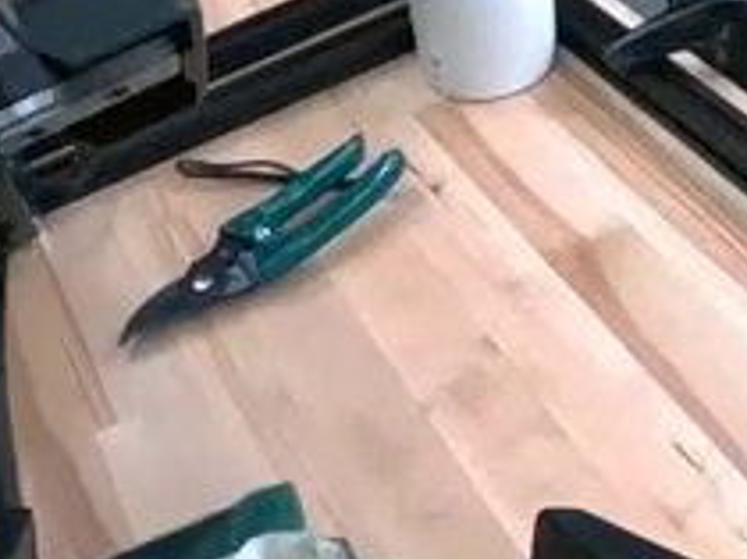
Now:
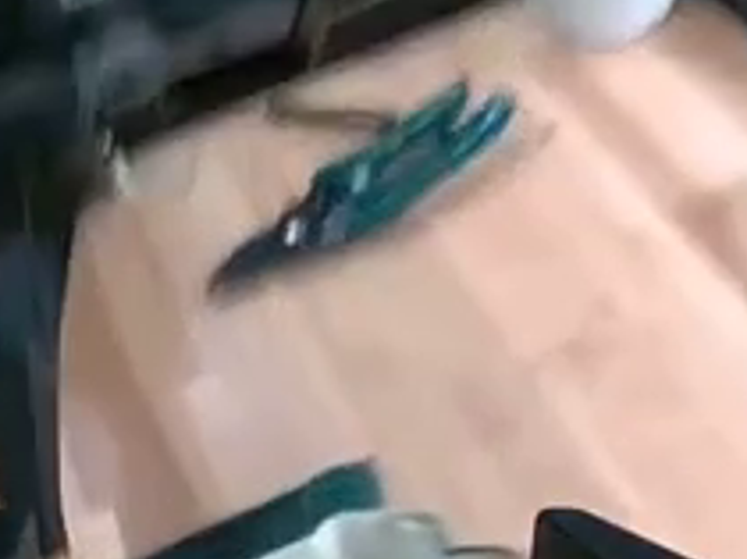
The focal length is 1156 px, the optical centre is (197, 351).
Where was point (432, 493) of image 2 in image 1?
[331, 522]
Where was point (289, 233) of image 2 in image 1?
[198, 281]
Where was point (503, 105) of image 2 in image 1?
[395, 160]
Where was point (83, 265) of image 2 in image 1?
[11, 312]
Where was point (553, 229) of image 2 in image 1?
[442, 275]
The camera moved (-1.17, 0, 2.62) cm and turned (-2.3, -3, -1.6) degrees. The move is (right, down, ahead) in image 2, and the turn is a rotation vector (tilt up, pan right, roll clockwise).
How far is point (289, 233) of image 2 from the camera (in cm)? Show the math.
Same point in image 1: (198, 281)
Lens distortion: small
Corrected for the turn = (198, 281) rotated by (2.3, 3, 1.6) degrees = (261, 235)
Parallax in x = 261 − 289 = -28 px
Pixels from centre = 261 − 197 = 64 px
Depth = (focal length × move right − pixels from centre × move ahead) ÷ parallax = (1156 × (-1.17) − 64 × 2.62) ÷ (-28) = (-1352.52 − 167.68) ÷ (-28) = -1520.2 ÷ (-28) = 54.3 cm
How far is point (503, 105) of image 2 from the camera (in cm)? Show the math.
Same point in image 1: (395, 160)
Lens distortion: small
Corrected for the turn = (395, 160) rotated by (2.3, 3, 1.6) degrees = (466, 116)
Parallax in x = 466 − 503 = -37 px
Pixels from centre = 466 − 197 = 269 px
Depth = (focal length × move right − pixels from centre × move ahead) ÷ parallax = (1156 × (-1.17) − 269 × 2.62) ÷ (-37) = (-1352.52 − 704.78) ÷ (-37) = -2057.3 ÷ (-37) = 55.6 cm
